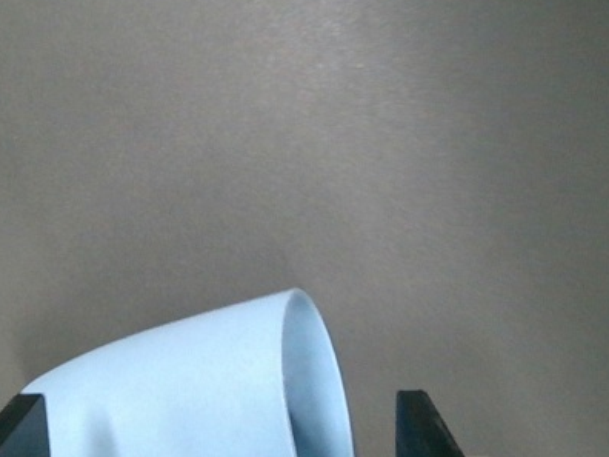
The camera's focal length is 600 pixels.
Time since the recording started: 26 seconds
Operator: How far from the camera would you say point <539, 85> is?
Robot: 23 cm
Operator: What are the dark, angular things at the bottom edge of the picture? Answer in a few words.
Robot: The gripper's fingers
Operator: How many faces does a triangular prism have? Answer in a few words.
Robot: Five faces
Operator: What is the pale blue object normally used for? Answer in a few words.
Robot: Holding drinks
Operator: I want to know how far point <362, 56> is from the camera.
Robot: 24 cm
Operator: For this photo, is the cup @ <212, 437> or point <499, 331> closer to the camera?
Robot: The cup @ <212, 437>
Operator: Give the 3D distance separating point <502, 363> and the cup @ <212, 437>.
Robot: 12 cm
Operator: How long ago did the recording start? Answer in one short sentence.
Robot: The recording started 26 seconds ago.
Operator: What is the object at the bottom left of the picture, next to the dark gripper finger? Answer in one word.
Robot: Cup
